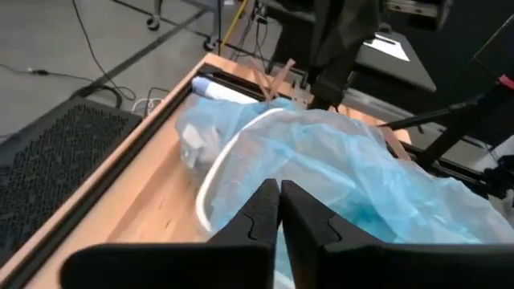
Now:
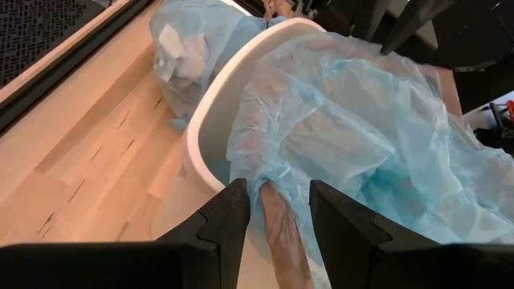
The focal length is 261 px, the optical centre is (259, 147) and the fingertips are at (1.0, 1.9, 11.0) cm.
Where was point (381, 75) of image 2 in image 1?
[336, 134]
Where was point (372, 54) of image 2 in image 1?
[330, 120]
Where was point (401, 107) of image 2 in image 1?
[353, 155]
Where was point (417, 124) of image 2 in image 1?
[369, 166]
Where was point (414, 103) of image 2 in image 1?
[362, 151]
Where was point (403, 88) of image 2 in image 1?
[353, 142]
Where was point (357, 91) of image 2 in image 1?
[323, 147]
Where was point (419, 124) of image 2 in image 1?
[370, 166]
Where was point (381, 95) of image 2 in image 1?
[339, 148]
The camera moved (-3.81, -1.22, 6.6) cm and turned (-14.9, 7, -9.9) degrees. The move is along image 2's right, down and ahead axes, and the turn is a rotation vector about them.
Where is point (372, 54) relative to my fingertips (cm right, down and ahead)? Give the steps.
Same point in image 1: (330, 120)
Lens distortion: small
Without the rotation = (330, 120) rotated by (14.9, -7, 9.9) degrees = (309, 61)
Disparity in x = 309 - 372 = -63 px
Pixels from centre = 309 - 259 = 50 px
Depth = (focal length * move right - pixels from centre * move ahead) / disparity = (261 * (-3.81) - 50 * 6.6) / (-63) = (-994.41 - 330) / (-63) = -1324.41 / (-63) = 21.0 cm
Right of the camera = (x - centre x) * depth / focal length = (372 - 259) * 21.0 / 261 = 9.1 cm
Down from the camera = (y - centre y) * depth / focal length = (54 - 147) * 21.0 / 261 = -7.5 cm
Offset = (right, down, depth) - fingertips = (9.1, -7.5, 21.0) - (1.0, 1.9, 11.0) = (8.1, -9.4, 10.0) cm
Is that point where the fingertips would close? no
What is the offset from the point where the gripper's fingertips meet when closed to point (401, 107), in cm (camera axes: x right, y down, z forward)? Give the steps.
Same point in image 1: (353, 155)
Lens distortion: small
Without the rotation = (353, 155) rotated by (14.9, -7, 9.9) degrees = (323, 101)
Disparity in x = 323 - 401 = -78 px
Pixels from centre = 323 - 259 = 64 px
Depth = (focal length * move right - pixels from centre * move ahead) / disparity = (261 * (-3.81) - 64 * 6.6) / (-78) = (-994.41 - 422.4) / (-78) = -1416.81 / (-78) = 18.2 cm
Right of the camera = (x - centre x) * depth / focal length = (401 - 259) * 18.2 / 261 = 9.9 cm
Down from the camera = (y - centre y) * depth / focal length = (107 - 147) * 18.2 / 261 = -2.8 cm
Offset = (right, down, depth) - fingertips = (9.9, -2.8, 18.2) - (1.0, 1.9, 11.0) = (8.9, -4.7, 7.2) cm
Is that point where the fingertips would close? no
